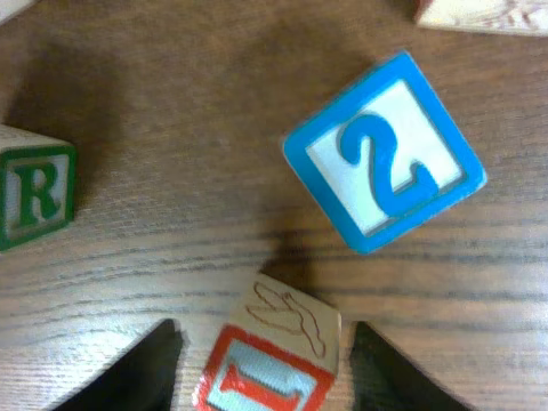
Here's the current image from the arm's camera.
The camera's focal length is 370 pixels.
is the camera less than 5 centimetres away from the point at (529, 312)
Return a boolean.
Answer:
False
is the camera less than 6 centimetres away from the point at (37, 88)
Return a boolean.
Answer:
False
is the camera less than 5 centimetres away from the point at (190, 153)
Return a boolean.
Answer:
False
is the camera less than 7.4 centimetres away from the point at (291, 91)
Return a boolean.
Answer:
False
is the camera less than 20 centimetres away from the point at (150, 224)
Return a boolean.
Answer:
True
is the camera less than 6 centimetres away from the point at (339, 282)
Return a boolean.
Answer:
False
